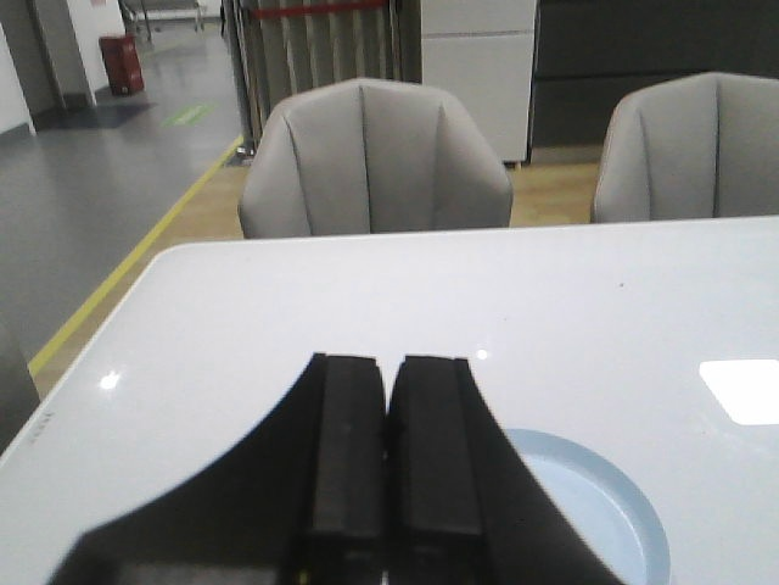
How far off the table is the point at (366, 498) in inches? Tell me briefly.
It's 12.2 inches up.

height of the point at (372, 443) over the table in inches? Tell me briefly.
It's 12.1 inches up.

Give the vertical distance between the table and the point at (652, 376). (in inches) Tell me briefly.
It's 0.0 inches up.

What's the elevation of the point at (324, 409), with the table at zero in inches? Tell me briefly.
Its height is 12.1 inches.

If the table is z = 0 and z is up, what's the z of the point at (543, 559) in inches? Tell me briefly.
It's 12.3 inches up.

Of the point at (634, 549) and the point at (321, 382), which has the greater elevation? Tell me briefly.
It's the point at (321, 382).

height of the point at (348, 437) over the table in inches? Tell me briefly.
Its height is 12.1 inches.

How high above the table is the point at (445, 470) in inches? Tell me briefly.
It's 12.2 inches up.

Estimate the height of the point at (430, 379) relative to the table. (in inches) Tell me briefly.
Its height is 12.1 inches.

